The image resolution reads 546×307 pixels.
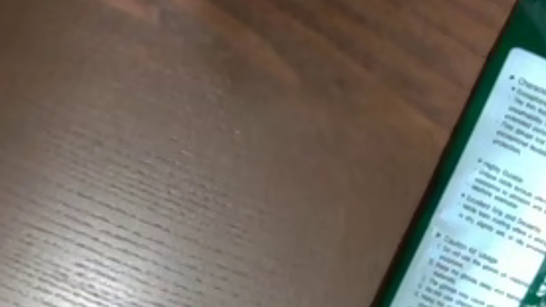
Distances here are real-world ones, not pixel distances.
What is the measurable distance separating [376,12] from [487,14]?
0.045m

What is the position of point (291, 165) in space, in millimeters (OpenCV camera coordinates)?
(8, 5, 256)

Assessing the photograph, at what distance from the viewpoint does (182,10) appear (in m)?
0.247

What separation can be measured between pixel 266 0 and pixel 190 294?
119 millimetres

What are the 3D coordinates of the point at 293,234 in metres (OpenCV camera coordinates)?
(0.009, 0.033, 0.259)

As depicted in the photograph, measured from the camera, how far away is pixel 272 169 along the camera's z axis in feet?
0.838

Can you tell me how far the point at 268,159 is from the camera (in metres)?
0.255

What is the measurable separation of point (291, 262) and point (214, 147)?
0.056 metres

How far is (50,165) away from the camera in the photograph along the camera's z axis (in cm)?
25.1

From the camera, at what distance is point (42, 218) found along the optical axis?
9.95 inches

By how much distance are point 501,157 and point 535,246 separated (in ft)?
0.127

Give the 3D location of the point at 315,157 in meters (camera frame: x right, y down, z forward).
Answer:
(0.017, 0.002, 0.256)

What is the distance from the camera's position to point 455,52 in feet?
0.835

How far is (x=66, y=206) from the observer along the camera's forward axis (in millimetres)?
253

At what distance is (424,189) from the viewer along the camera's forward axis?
0.851 feet

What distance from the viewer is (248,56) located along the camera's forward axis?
25.0 centimetres

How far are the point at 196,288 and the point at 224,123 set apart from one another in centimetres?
6.7

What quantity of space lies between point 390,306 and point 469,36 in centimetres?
11.2
